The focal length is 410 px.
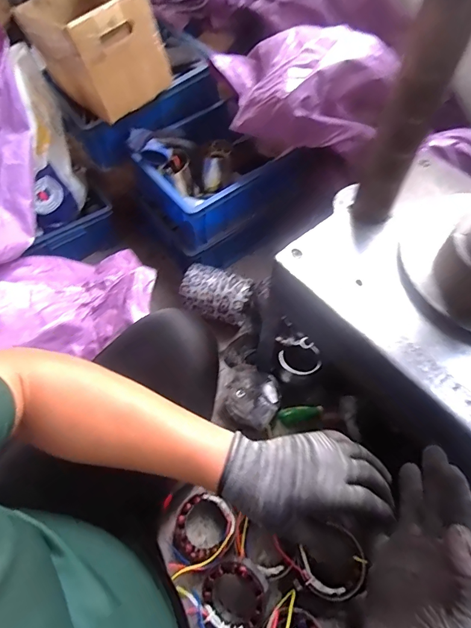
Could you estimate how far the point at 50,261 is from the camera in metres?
0.812

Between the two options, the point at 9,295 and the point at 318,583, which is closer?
the point at 9,295

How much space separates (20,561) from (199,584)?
0.596 m

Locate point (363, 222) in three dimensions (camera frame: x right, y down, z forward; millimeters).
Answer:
(205, -148, 661)

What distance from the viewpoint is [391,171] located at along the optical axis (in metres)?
0.578

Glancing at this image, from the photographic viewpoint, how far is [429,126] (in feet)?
3.401

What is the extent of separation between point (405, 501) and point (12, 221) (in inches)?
30.61

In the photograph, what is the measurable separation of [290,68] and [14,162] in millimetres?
563

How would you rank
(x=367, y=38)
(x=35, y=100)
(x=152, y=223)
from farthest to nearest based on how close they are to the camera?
(x=152, y=223), (x=35, y=100), (x=367, y=38)

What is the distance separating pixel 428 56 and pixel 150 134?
67.7 cm

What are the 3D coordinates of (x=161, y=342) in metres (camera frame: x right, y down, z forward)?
(-0.099, 0.037, 0.542)

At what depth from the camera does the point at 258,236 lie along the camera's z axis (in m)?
1.110

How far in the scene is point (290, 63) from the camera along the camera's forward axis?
799 millimetres

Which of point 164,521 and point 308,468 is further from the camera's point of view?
point 164,521

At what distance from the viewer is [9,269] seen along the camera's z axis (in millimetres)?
726

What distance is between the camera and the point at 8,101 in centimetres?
68.2

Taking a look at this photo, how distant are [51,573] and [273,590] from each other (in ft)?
1.892

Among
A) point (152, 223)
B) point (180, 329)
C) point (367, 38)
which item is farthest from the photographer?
point (152, 223)

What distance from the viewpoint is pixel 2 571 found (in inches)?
10.30

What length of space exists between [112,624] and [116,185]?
99.7 cm

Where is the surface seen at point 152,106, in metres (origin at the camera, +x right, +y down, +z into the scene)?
(-0.204, -0.512, 0.973)

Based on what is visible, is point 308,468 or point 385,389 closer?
point 308,468

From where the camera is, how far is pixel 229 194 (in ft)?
3.002
